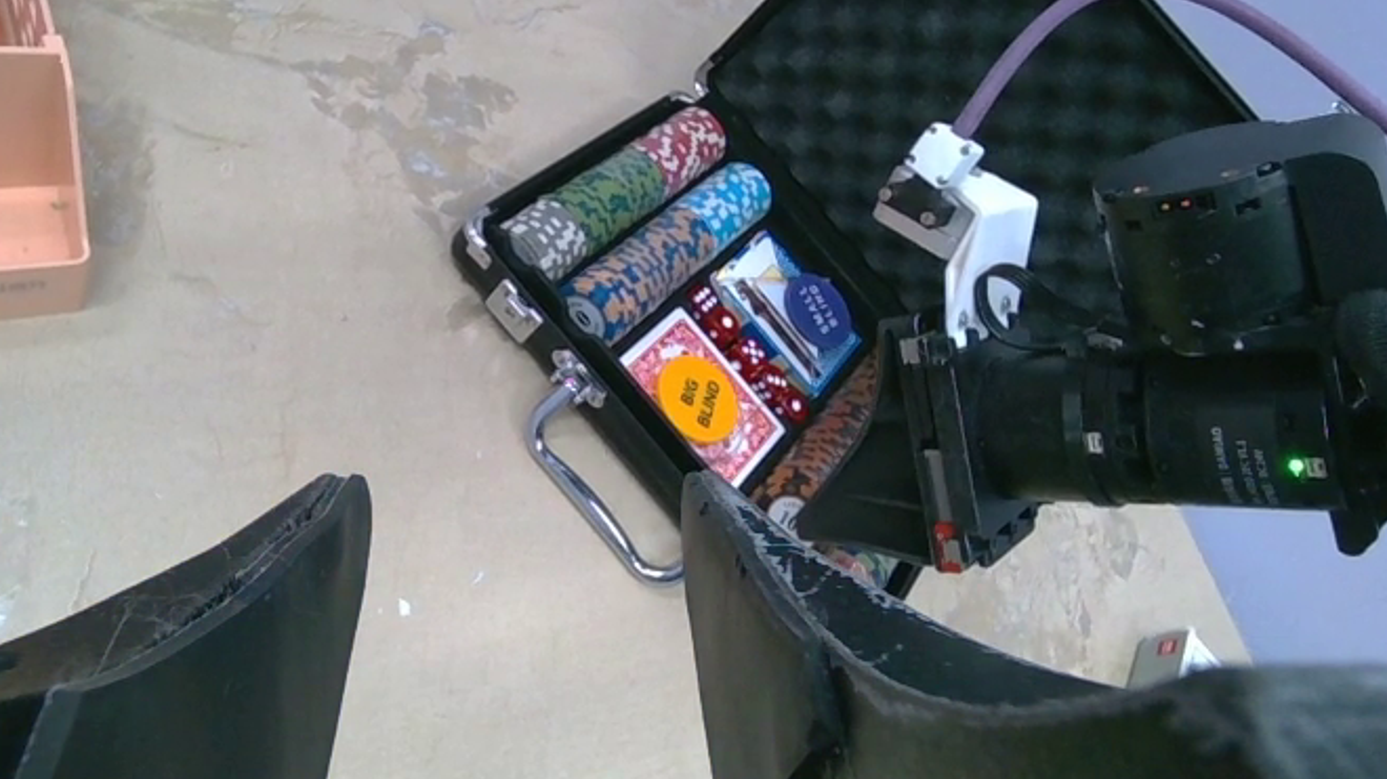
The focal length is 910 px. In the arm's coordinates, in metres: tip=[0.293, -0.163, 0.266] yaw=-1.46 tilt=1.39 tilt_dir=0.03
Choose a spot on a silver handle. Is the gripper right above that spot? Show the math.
Silver handle: at (578, 393)
Where the gripper would land: (253, 711)
Gap right in the picture ~ 0.120 m
Gap up in the picture ~ 0.149 m
Picture right, in the arm's axes = (cos(yaw), sin(yaw)) = (cos(-1.46), sin(-1.46)) = (0.111, -0.994)
Picture up, in the arm's axes = (-sin(yaw), cos(yaw)) = (0.994, 0.111)
Move = gap right * picture right + gap up * picture up = 0.120 * (0.111, -0.994) + 0.149 * (0.994, 0.111) = (0.161, -0.103) m
New position = tip + move = (0.293, -0.163) + (0.161, -0.103) = (0.454, -0.266) m
Distance to move = sqrt(0.161**2 + (-0.103)**2) = 0.191 m
Lined up (within 0.02 m)? 0.191 >= 0.02, so no
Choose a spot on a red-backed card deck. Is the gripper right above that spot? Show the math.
Red-backed card deck: at (677, 341)
Where the gripper would land: (253, 711)
Gap right in the picture ~ 0.182 m
Gap up in the picture ~ 0.196 m
Picture right, in the arm's axes = (cos(yaw), sin(yaw)) = (cos(-1.46), sin(-1.46)) = (0.111, -0.994)
Picture up, in the arm's axes = (-sin(yaw), cos(yaw)) = (0.994, 0.111)
Move = gap right * picture right + gap up * picture up = 0.182 * (0.111, -0.994) + 0.196 * (0.994, 0.111) = (0.215, -0.159) m
New position = tip + move = (0.293, -0.163) + (0.215, -0.159) = (0.508, -0.322) m
Distance to move = sqrt(0.215**2 + (-0.159)**2) = 0.267 m
Lined up (within 0.02 m)? 0.267 >= 0.02, so no
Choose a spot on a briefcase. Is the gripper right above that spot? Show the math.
Briefcase: at (690, 267)
Where the gripper would land: (253, 711)
Gap right in the picture ~ 0.182 m
Gap up in the picture ~ 0.234 m
Picture right, in the arm's axes = (cos(yaw), sin(yaw)) = (cos(-1.46), sin(-1.46)) = (0.111, -0.994)
Picture up, in the arm's axes = (-sin(yaw), cos(yaw)) = (0.994, 0.111)
Move = gap right * picture right + gap up * picture up = 0.182 * (0.111, -0.994) + 0.234 * (0.994, 0.111) = (0.253, -0.155) m
New position = tip + move = (0.293, -0.163) + (0.253, -0.155) = (0.546, -0.318) m
Distance to move = sqrt(0.253**2 + (-0.155)**2) = 0.297 m
Lined up (within 0.02 m)? 0.297 >= 0.02, so no
